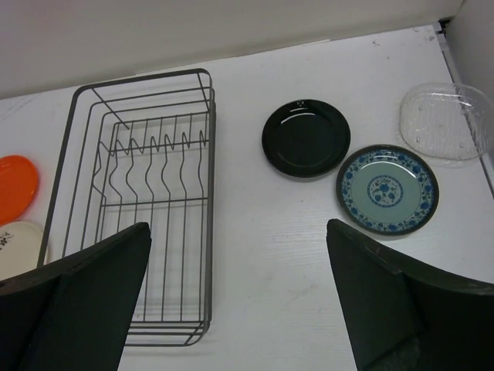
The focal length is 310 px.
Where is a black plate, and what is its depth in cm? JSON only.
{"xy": [306, 134], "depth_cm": 54.1}
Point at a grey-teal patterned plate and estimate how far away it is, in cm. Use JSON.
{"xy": [387, 185], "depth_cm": 48.8}
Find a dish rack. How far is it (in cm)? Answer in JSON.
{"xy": [136, 161], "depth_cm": 58.7}
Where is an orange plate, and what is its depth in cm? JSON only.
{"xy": [18, 170], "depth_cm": 62.5}
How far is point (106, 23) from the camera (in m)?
0.547
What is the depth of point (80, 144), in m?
0.627
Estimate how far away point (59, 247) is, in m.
0.554
